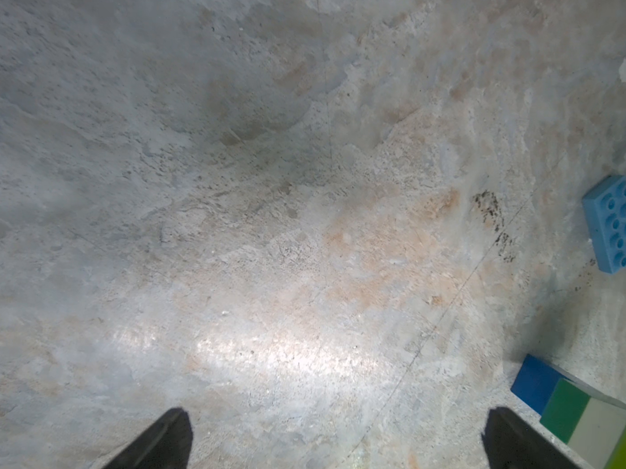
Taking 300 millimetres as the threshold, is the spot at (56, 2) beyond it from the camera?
No.
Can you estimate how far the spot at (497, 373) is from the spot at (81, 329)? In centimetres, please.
Approx. 26.9 centimetres.
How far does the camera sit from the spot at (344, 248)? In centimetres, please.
Approx. 17.8 centimetres.
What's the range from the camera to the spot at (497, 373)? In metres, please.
Approx. 0.218 metres.
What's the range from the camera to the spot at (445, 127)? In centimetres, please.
Approx. 17.8 centimetres.
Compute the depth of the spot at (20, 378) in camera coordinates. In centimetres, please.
Approx. 15.6 centimetres.
